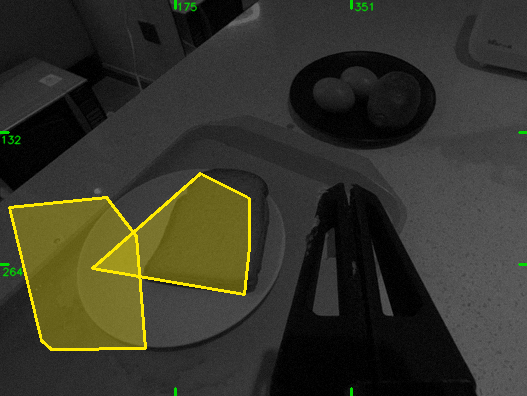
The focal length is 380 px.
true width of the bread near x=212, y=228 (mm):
105
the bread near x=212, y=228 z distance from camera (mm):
387
